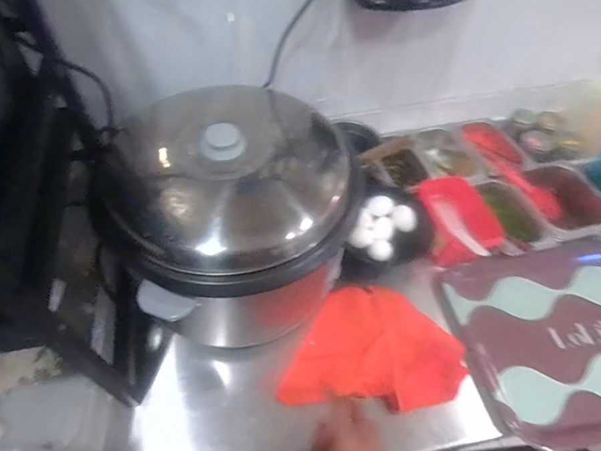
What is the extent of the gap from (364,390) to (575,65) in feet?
2.739

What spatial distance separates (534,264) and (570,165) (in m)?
0.257

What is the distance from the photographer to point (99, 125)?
21.88 inches

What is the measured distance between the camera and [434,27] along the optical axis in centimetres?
76.2

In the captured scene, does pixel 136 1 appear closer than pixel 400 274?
Yes

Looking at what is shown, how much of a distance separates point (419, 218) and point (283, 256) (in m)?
0.401

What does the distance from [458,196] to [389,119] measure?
22.3cm

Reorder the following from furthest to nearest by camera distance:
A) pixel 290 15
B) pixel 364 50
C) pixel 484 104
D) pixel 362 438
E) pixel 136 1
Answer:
1. pixel 484 104
2. pixel 364 50
3. pixel 290 15
4. pixel 136 1
5. pixel 362 438

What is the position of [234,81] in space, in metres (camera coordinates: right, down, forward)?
(-0.127, -0.267, 0.729)

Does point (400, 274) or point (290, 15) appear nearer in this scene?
point (290, 15)

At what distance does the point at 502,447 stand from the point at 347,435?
1.055 meters

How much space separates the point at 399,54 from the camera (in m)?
0.786

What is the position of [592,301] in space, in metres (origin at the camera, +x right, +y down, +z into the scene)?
(0.516, 0.138, 0.785)

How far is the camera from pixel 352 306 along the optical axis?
683mm

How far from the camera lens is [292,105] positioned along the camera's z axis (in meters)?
0.665

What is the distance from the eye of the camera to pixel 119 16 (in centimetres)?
56.5

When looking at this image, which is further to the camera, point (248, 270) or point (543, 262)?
point (543, 262)

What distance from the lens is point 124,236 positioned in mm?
593

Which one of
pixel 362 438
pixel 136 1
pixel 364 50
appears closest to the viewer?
pixel 362 438

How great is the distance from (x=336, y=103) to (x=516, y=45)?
0.363 meters

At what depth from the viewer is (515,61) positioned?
34.26 inches

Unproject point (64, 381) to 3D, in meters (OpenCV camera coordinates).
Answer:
(-0.384, 0.253, 0.591)

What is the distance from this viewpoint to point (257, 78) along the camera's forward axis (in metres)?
0.735
